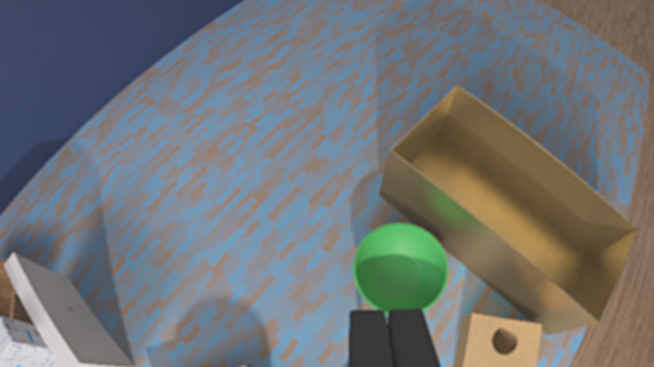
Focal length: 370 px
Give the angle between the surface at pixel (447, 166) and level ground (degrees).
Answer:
0 degrees
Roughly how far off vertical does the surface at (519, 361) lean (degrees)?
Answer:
90 degrees
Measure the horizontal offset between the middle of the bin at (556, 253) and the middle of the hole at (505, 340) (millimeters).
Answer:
149mm
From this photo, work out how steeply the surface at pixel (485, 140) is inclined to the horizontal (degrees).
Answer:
90 degrees
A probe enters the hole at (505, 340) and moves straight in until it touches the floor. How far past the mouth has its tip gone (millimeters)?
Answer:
34mm
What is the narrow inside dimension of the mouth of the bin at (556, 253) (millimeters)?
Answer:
130mm
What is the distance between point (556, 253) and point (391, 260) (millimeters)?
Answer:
231mm
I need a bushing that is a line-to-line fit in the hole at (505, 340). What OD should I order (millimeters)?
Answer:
33mm
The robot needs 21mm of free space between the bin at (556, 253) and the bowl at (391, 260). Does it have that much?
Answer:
Nope
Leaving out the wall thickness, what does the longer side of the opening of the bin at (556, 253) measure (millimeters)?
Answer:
286mm
